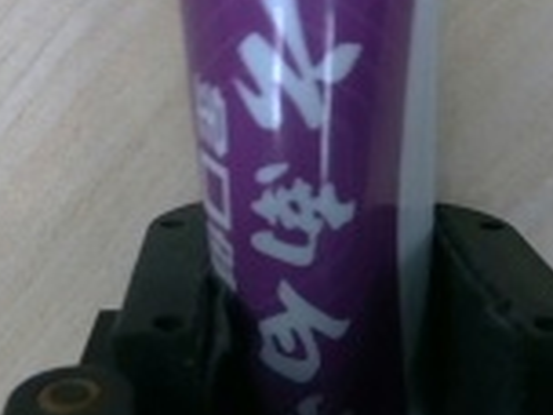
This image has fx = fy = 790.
Can you tell how far the point at column 518, row 92 is from the camera, in cm? Roughly is fine. Don't use digits.
ten centimetres
In this picture, how far from the camera is the point at column 387, row 103, in cm? Roughly is fine. Don't use digits.
seven centimetres
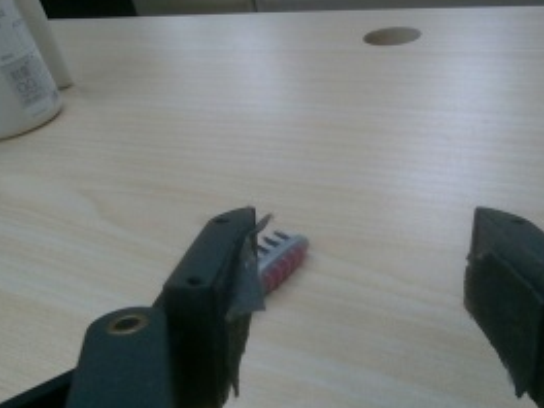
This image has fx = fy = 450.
Can you tell how far the point at column 200, row 394 is from the camera, in cm? Roughly is fine. Don't use digits.
eight centimetres
In this picture, how far from the camera is the point at column 493, row 38, in cm? Roughly is fine. Don't use digits.
thirty-three centimetres
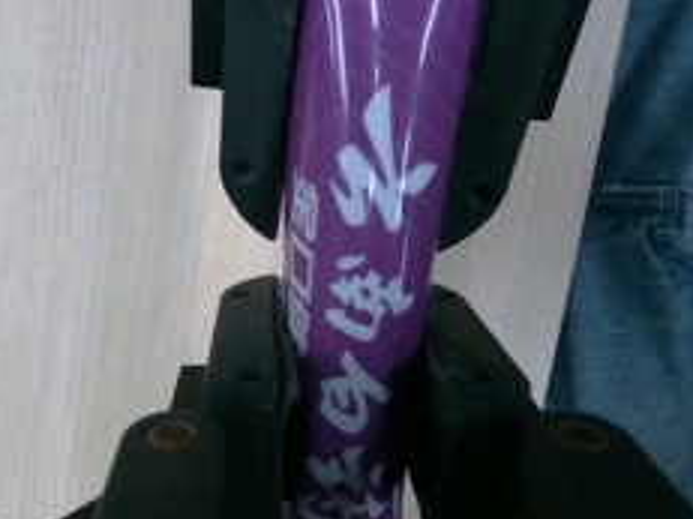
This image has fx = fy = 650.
Can you tell how far the tube at column 379, row 151 is from the camera, in cm? Roughly is fine. Don't use digits.
seven centimetres
In this picture, how far from the camera is the point at column 7, row 412, in cm? Roughly is fine. Don't use digits.
eighteen centimetres
